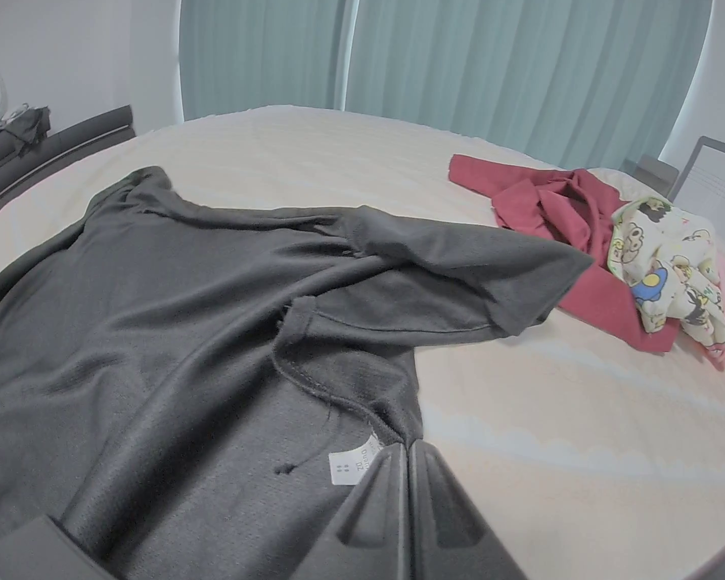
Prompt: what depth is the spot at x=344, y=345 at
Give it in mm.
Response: About 121 mm.

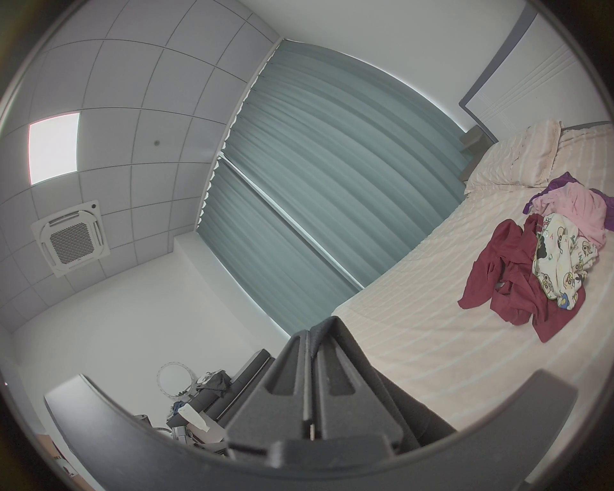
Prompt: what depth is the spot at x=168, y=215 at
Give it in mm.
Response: About 2082 mm.

